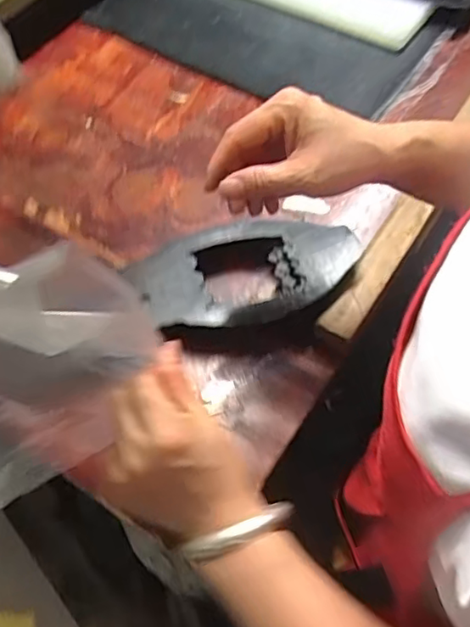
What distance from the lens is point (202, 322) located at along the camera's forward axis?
0.500 m

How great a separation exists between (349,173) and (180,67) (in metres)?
0.403

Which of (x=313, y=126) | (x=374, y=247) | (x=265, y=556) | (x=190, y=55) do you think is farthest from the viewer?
(x=190, y=55)

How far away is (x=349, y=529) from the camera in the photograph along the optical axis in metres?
0.565

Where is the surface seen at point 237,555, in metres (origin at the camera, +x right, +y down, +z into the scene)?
(0.002, 0.139, 0.345)

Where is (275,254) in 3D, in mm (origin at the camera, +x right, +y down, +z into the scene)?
(37, -53, 550)

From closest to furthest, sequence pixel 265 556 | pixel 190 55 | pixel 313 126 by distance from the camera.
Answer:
pixel 265 556 → pixel 313 126 → pixel 190 55

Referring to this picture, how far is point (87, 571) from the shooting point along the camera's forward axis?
1076 millimetres

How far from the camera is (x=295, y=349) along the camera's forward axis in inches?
20.15

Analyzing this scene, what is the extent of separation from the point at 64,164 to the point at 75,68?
146 mm

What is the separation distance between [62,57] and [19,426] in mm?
480

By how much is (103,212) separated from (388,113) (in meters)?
0.332

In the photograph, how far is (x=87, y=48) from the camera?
72.3 cm

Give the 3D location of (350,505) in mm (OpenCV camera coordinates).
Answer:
(108, 179, 564)

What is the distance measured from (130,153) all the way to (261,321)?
26.1 cm

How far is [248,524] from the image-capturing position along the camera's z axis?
13.73 inches

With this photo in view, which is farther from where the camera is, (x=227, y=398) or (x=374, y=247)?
(x=374, y=247)

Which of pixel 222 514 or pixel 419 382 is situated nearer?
pixel 419 382

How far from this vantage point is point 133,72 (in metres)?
0.708

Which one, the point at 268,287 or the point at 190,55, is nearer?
the point at 268,287

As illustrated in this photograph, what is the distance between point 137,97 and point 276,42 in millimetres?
190

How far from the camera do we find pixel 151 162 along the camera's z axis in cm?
63.4

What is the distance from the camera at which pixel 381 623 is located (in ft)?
1.119
